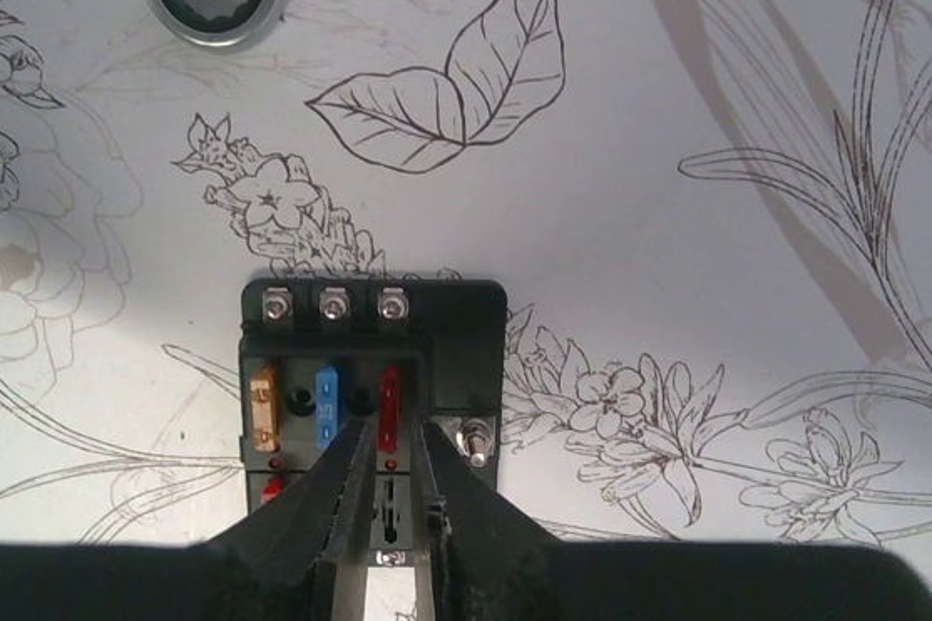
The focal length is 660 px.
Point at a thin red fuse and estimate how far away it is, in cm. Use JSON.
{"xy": [390, 379], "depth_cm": 17.1}
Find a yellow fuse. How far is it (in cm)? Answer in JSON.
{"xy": [265, 382], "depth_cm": 17.1}
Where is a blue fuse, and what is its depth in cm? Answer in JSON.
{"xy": [327, 382], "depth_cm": 16.9}
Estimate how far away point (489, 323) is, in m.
0.176
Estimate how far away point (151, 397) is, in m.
0.186
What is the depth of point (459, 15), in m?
0.160
